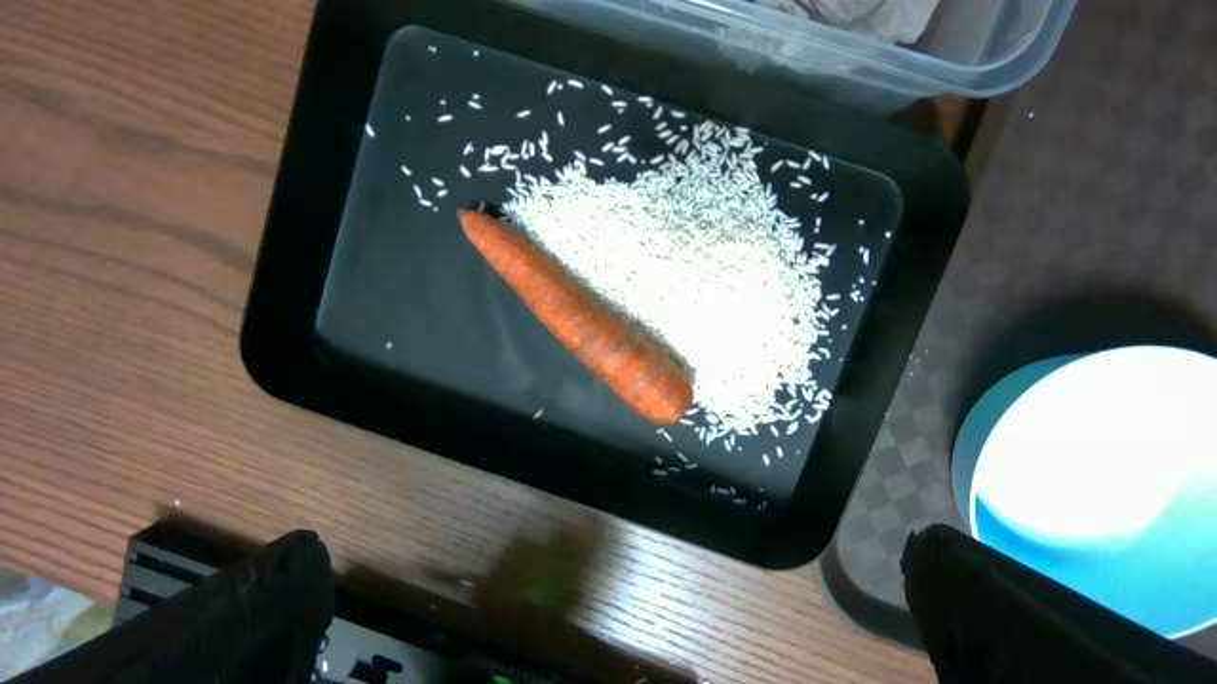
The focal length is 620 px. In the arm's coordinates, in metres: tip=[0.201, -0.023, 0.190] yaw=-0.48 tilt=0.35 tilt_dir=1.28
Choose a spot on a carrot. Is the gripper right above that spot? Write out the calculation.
Carrot: pixel (618, 352)
Where the gripper would land: (637, 375)
Error right in the picture ~ -0.007 m
Error up in the picture ~ 0.010 m
Picture right, in the arm's axes = (cos(yaw), sin(yaw)) = (cos(-0.48), sin(-0.48)) = (0.887, -0.462)
Picture up, in the arm's axes = (-sin(yaw), cos(yaw)) = (0.462, 0.887)
Move = error right * picture right + error up * picture up = -0.007 * (0.887, -0.462) + 0.010 * (0.462, 0.887) = (-0.002, 0.012) m
Goal = tip + move = (0.201, -0.023) + (-0.002, 0.012) = (0.199, -0.011) m
Length of the move = sqrt((-0.002)**2 + 0.012**2) = 0.012 m
Lined up (within 0.02 m)? 0.012 < 0.02, so yes
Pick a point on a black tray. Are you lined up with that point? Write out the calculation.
Black tray: pixel (415, 390)
Where the gripper would land: (637, 375)
Error right in the picture ~ -0.109 m
Error up in the picture ~ -0.015 m
Picture right, in the arm's axes = (cos(yaw), sin(yaw)) = (cos(-0.48), sin(-0.48)) = (0.887, -0.462)
Picture up, in the arm's axes = (-sin(yaw), cos(yaw)) = (0.462, 0.887)
Move = error right * picture right + error up * picture up = -0.109 * (0.887, -0.462) + (-0.015) * (0.462, 0.887) = (-0.104, 0.037) m
Goal = tip + move = (0.201, -0.023) + (-0.104, 0.037) = (0.097, 0.014) m
Length of the move = sqrt((-0.104)**2 + 0.037**2) = 0.110 m
Lined up (within 0.02 m)? 0.110 >= 0.02, so no
